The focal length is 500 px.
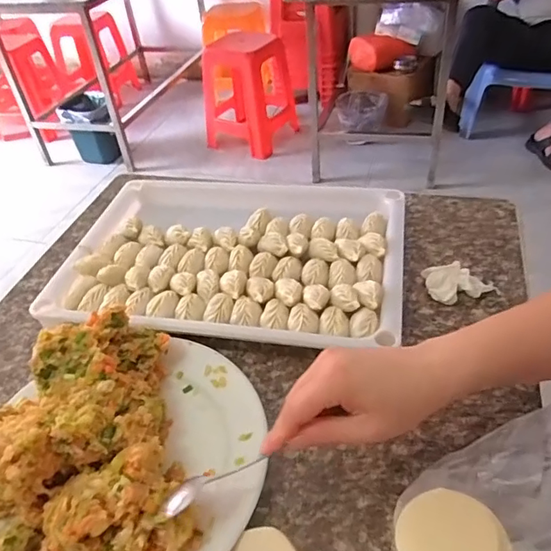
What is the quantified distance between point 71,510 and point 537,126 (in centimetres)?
246.2

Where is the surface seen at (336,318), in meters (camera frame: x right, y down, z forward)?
(0.058, 0.041, 0.480)

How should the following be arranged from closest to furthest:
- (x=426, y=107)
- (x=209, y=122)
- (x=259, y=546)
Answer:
(x=259, y=546), (x=426, y=107), (x=209, y=122)

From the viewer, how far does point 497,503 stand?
36.4cm

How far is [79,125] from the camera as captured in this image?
2248 millimetres

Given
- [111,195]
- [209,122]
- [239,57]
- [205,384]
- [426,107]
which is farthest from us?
[209,122]

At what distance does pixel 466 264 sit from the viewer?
58.6cm

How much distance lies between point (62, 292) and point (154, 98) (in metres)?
2.22

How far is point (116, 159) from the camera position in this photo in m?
2.41

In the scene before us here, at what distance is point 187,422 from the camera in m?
0.45

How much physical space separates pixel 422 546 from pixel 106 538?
8.43 inches

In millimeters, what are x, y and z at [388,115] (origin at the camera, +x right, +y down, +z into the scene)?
(489, -691, 2160)

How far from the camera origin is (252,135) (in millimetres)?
2320

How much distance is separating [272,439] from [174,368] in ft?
0.55

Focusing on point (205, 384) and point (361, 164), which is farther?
point (361, 164)

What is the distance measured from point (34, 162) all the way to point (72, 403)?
8.092 ft

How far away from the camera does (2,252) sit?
2.03 metres

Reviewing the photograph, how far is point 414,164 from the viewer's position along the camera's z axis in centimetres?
214.5

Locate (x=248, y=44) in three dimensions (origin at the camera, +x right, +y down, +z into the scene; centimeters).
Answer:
(-12.0, -101.5, 219.5)

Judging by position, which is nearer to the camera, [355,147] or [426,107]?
[426,107]

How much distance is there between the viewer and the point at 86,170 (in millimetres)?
2341

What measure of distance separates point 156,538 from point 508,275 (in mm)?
445

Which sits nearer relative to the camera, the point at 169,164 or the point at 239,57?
the point at 239,57
